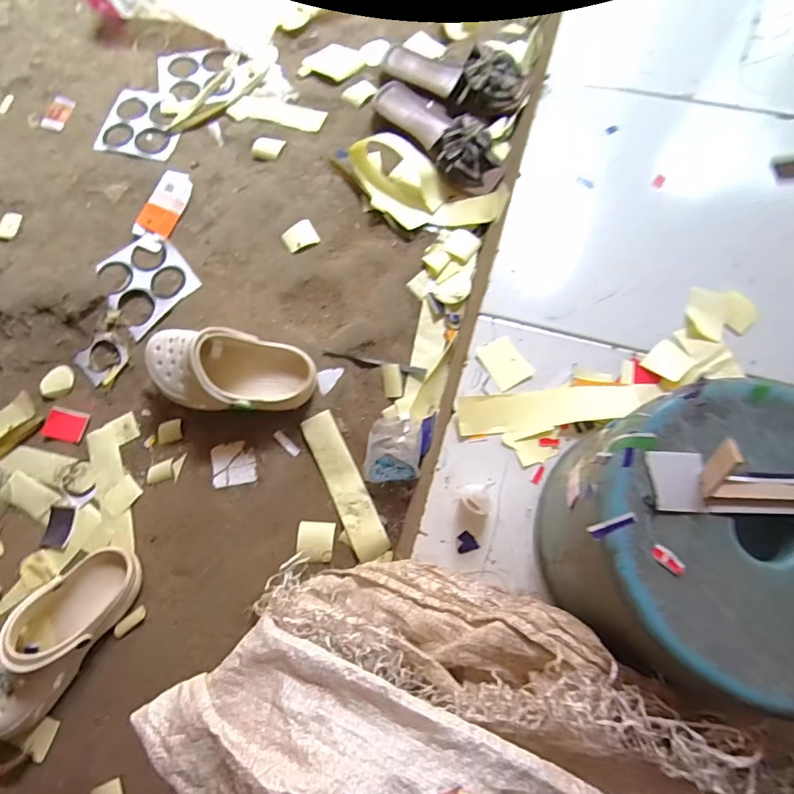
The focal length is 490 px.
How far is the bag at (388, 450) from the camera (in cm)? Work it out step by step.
Opposite edges: (394, 416), (394, 482)
Physical span ≈ 8.6 cm
Span in pixels = 482 - 416 = 66 px
Distance = focal length × physical span / span in pixels = 490 × 8.6 / 66 = 63.8 cm
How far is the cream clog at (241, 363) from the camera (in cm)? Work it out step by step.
Opposite edges: (145, 368), (316, 368)
Physical span ≈ 22.9 cm
Span in pixels = 316 - 145 = 171 px
Distance = focal length × physical span / span in pixels = 490 × 22.9 / 171 = 65.6 cm
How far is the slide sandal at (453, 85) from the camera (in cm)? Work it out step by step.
Opposite edges: (379, 76), (526, 80)
Physical span ≈ 23.7 cm
Span in pixels = √((526 - 379)² + (80 - 76)²) = 147 px
Distance = focal length × physical span / span in pixels = 490 × 23.7 / 147 = 79.0 cm
